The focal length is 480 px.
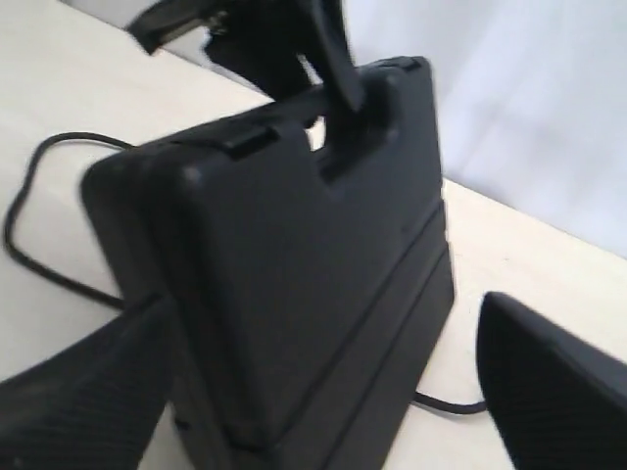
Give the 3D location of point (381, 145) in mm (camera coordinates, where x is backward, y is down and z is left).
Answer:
(-277, -40, -40)

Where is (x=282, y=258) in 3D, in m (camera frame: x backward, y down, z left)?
(-0.198, 0.017, 0.012)

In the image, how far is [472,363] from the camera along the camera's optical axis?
0.420 meters

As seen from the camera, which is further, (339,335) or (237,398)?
(339,335)

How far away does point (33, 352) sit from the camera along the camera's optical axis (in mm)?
301

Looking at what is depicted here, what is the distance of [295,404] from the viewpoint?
21.1 centimetres

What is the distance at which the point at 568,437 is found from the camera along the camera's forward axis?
81 mm

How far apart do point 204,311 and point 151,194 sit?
4.6 centimetres

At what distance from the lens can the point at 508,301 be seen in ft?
0.366

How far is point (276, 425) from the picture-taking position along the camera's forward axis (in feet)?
0.659

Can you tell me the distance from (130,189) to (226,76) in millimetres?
577

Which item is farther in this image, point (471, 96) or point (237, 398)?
point (471, 96)

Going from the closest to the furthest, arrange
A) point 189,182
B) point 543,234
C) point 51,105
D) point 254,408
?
point 189,182 → point 254,408 → point 51,105 → point 543,234

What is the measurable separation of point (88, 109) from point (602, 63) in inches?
22.28

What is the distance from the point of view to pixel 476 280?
517 millimetres

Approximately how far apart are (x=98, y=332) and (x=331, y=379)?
0.530ft

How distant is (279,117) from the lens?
20.4cm

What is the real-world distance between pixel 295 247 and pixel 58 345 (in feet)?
0.655

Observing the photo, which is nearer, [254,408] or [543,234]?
[254,408]

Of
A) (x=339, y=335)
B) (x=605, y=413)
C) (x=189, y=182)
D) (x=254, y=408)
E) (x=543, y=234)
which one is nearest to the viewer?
(x=605, y=413)

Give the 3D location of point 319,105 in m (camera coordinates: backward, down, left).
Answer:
(-0.249, -0.057, -0.004)

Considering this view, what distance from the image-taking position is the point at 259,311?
0.186 m

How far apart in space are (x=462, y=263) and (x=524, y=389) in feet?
1.488
